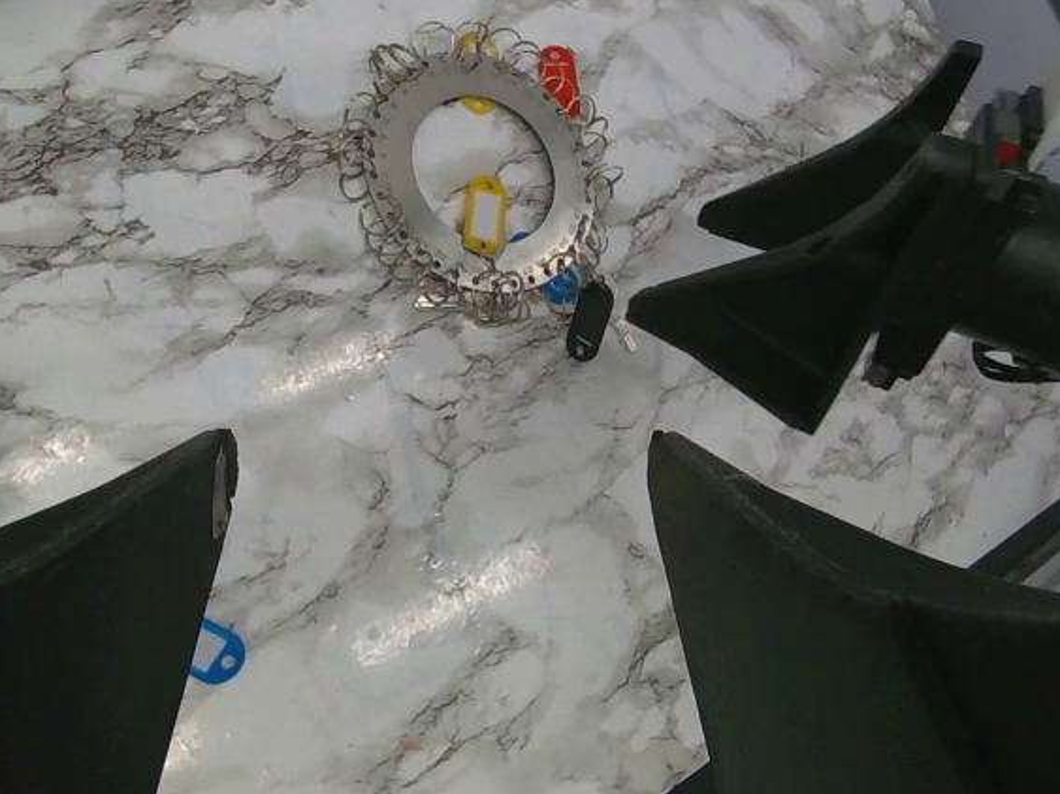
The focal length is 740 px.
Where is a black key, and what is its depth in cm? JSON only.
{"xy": [592, 313], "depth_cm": 42.0}
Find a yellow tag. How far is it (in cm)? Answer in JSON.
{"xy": [484, 232], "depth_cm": 39.7}
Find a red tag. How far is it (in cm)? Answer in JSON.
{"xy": [560, 72], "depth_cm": 44.0}
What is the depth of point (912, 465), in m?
0.522
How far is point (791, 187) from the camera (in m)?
0.318
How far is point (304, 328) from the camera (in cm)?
35.3
